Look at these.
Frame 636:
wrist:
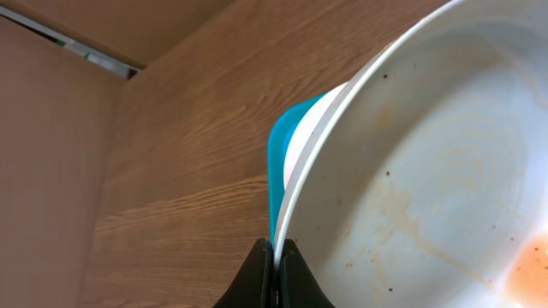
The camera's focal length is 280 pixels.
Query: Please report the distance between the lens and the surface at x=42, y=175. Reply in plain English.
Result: Estimated at 23.4 inches.
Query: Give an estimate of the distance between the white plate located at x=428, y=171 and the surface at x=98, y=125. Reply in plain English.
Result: 31.1 inches or so.
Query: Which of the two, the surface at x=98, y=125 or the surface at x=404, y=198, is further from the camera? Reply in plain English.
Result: Probably the surface at x=98, y=125.
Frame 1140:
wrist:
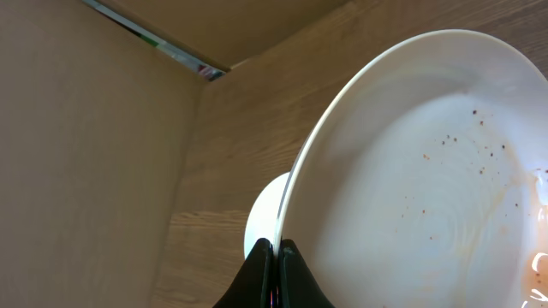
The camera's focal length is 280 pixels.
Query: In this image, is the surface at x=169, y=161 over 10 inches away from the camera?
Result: Yes
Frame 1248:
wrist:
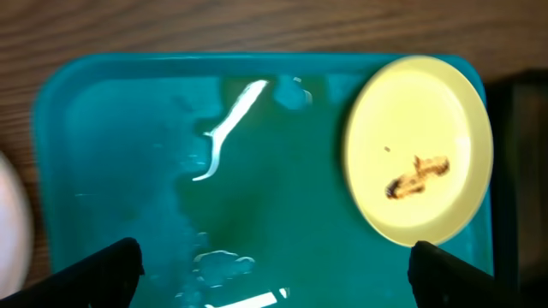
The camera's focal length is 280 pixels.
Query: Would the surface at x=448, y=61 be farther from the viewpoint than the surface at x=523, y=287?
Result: No
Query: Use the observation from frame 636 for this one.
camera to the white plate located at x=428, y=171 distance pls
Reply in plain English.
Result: I'd estimate 5.0 inches.
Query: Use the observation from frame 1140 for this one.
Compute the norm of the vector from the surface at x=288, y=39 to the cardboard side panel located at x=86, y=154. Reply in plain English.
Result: That's roughly 19.9 inches.
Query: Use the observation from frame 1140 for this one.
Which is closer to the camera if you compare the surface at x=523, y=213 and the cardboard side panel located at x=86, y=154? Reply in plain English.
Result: The surface at x=523, y=213 sits closer.
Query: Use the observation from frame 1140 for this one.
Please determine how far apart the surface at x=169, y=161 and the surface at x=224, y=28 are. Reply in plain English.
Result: Just about 14.1 inches.
